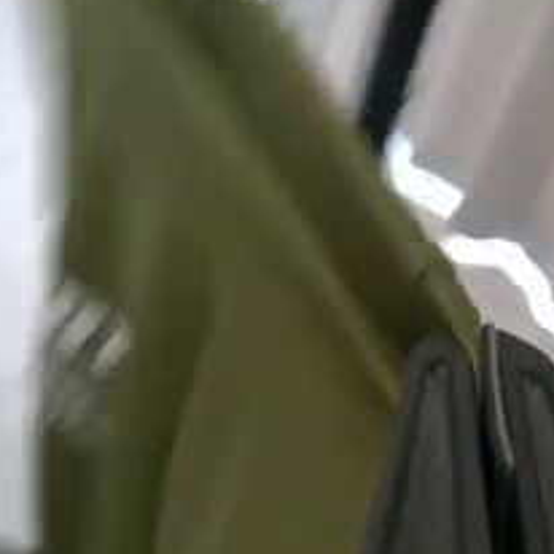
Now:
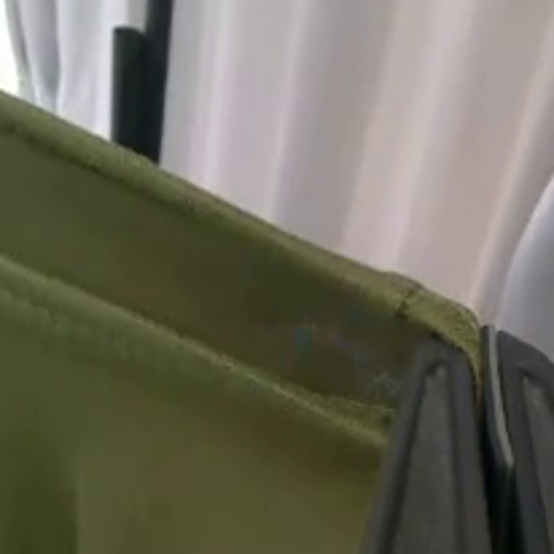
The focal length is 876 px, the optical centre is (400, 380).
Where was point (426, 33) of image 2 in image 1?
out of view
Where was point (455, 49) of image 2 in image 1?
out of view
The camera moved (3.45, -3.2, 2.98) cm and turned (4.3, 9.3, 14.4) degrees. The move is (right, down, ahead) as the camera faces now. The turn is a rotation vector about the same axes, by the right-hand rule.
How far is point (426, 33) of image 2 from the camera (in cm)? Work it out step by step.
Same point in image 1: out of view, so can't triangulate
Depth ~ 132.4 cm
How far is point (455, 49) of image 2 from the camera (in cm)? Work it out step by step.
Same point in image 1: out of view, so can't triangulate
Depth ~ 130.8 cm
